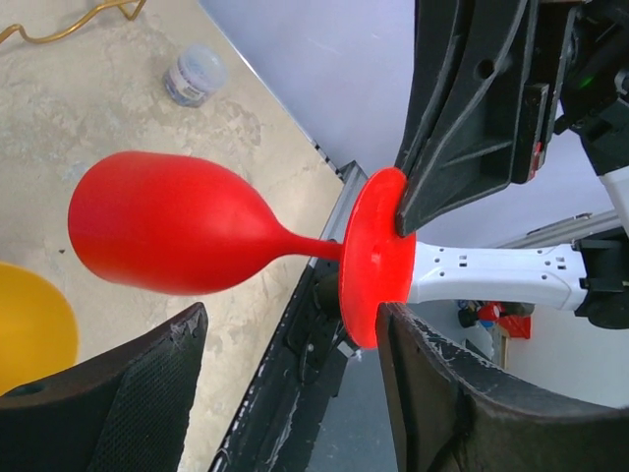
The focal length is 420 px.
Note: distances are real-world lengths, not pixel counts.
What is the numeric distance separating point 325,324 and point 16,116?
0.419 m

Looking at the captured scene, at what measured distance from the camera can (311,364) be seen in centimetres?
54.3

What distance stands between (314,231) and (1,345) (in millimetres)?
448

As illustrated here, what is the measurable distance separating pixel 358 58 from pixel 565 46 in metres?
0.503

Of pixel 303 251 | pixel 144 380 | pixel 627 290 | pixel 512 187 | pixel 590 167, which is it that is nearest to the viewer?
pixel 144 380

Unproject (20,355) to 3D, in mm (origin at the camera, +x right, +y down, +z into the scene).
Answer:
(-169, 69, 243)

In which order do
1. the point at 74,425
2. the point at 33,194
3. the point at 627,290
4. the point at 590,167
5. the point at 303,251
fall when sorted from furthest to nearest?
1. the point at 590,167
2. the point at 627,290
3. the point at 33,194
4. the point at 303,251
5. the point at 74,425

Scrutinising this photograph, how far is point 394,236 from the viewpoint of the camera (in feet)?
0.609

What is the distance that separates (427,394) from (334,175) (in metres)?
0.663

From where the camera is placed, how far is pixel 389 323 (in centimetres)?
13.9

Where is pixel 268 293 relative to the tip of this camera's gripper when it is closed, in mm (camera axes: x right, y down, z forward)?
(-54, 48, 398)

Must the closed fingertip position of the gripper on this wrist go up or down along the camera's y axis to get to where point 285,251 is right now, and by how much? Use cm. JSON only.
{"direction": "up", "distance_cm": 1.9}

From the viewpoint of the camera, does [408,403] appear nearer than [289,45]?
Yes

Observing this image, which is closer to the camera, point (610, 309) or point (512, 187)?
point (610, 309)

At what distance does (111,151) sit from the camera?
450mm

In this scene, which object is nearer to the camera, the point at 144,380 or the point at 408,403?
the point at 144,380

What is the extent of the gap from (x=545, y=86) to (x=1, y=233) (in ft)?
1.338

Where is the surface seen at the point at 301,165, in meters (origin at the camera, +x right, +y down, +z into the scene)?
(-0.021, -0.113, 0.684)

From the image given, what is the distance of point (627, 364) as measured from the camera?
7.341 feet

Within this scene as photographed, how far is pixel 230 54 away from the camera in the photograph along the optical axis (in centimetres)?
64.8

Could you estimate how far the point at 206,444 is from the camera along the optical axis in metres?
0.421

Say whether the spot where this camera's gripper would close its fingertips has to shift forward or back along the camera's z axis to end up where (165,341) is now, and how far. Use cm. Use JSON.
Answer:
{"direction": "back", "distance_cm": 4.1}

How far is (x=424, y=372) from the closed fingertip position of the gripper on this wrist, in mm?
57

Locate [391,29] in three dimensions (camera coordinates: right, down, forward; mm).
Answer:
(113, -302, 614)

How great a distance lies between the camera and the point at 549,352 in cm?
254.2

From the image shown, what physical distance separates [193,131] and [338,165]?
0.333 meters

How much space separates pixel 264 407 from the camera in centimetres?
48.0
